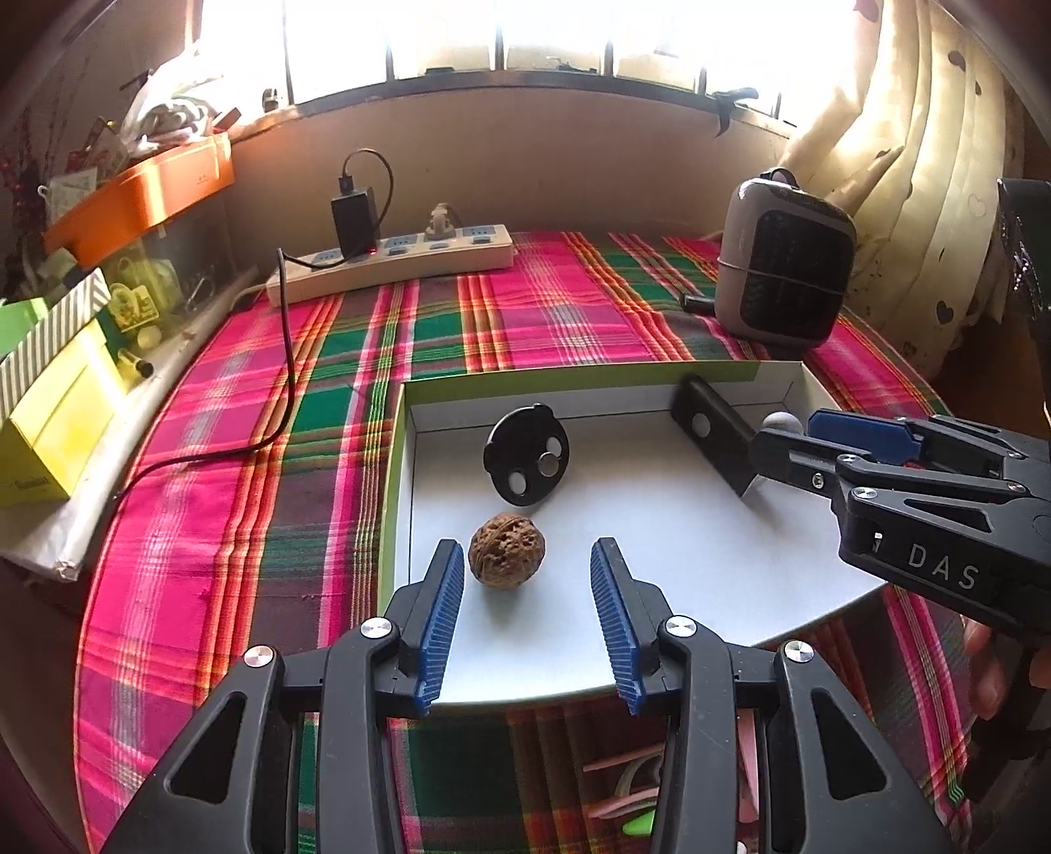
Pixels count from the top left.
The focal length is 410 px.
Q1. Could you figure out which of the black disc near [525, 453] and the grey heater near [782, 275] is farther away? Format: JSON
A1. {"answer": "grey heater"}

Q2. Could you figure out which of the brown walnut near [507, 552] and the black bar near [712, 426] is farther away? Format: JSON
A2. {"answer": "black bar"}

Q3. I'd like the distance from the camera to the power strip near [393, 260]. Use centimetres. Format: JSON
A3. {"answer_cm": 34}

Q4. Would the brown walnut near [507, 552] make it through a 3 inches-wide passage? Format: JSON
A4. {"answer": true}

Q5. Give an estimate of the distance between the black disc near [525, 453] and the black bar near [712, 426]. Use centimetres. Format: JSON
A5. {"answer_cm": 10}

